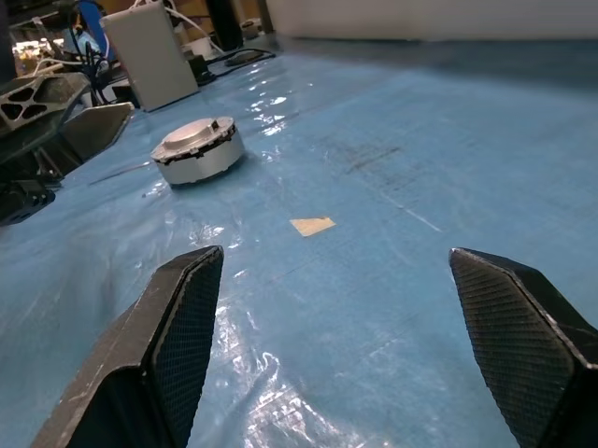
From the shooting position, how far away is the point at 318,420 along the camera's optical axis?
15.0 cm

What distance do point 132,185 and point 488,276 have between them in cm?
42.2

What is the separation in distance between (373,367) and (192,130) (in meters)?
0.285

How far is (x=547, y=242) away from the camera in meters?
0.194

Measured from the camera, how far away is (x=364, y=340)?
0.176 m

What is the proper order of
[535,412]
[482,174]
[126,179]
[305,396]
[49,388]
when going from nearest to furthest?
1. [535,412]
2. [305,396]
3. [49,388]
4. [482,174]
5. [126,179]

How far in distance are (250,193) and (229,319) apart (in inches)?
5.77

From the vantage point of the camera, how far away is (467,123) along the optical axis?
0.330m

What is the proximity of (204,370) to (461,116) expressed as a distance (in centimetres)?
34.5

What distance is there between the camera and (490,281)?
84 millimetres

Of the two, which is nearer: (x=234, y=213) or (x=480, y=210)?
(x=480, y=210)

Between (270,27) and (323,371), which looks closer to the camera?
(323,371)

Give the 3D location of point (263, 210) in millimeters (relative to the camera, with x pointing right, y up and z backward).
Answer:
(-24, 12, -302)

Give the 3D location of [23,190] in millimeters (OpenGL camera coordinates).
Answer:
(-136, 18, -185)

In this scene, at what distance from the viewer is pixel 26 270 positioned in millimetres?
336

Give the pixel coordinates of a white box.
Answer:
(149, 50)

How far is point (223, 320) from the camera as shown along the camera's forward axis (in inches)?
8.40

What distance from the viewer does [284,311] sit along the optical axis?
0.676ft

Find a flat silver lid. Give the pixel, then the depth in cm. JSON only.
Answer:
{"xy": [194, 135], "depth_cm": 34.7}
